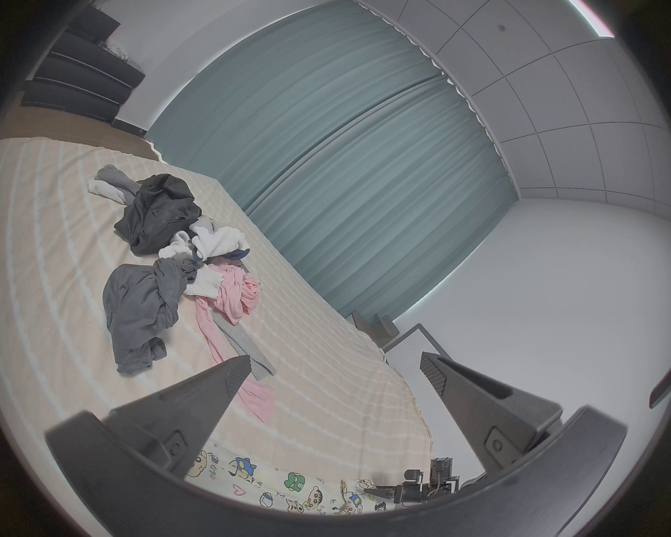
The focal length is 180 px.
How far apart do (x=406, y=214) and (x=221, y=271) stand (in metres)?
1.519

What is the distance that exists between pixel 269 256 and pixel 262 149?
960 mm

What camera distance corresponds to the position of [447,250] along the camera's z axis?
65.76 inches

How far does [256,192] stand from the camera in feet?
4.458

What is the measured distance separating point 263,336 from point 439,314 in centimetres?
150.1

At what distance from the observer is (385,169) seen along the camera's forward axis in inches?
55.30

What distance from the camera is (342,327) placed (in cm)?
120.7

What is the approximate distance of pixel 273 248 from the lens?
1.199 meters

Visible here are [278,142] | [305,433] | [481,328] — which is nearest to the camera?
[305,433]

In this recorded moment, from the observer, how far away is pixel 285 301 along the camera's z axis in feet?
2.689

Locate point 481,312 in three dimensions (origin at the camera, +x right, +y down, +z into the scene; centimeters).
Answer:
(115.0, 34.6, 114.9)

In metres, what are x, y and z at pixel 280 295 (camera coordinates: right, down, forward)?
(-0.253, 0.126, 0.819)

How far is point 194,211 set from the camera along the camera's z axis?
434 mm

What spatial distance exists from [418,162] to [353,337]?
5.188 feet

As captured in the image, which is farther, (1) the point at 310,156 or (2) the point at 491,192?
(2) the point at 491,192

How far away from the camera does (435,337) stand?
1303 millimetres

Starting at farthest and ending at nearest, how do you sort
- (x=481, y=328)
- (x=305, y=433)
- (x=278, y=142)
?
(x=278, y=142) > (x=481, y=328) > (x=305, y=433)

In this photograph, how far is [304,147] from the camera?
1301mm

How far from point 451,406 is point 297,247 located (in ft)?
5.017

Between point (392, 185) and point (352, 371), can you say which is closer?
point (352, 371)

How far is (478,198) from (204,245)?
7.537 ft

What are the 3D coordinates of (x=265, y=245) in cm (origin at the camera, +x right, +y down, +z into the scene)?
(-43.5, -14.4, 109.5)

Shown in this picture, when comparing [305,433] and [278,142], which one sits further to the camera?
[278,142]
